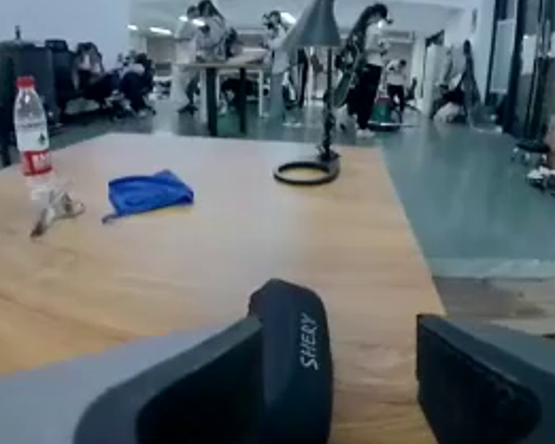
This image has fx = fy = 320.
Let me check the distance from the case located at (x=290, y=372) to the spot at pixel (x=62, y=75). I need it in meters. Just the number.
4.69

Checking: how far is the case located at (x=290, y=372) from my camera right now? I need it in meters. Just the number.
0.20

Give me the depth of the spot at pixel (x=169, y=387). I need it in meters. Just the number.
0.07

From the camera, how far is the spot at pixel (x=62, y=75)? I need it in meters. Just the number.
3.52

